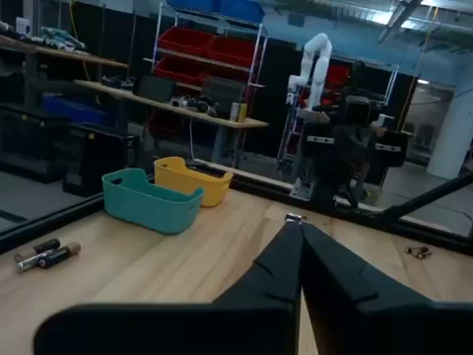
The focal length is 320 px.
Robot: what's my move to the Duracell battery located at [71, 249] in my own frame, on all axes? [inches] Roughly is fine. left by 10; down by 6; forward by 10
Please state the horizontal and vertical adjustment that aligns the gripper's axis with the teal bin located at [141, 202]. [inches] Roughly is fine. left by 8; down by 6
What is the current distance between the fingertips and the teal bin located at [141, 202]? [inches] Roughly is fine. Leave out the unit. 17
